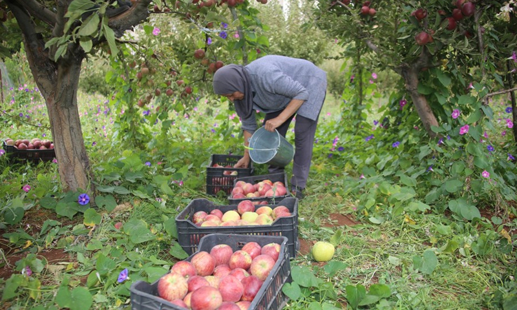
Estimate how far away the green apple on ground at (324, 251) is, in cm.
211.7
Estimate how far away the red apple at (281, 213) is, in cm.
230.1
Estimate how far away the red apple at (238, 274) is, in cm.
165.3
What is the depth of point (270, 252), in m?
1.812
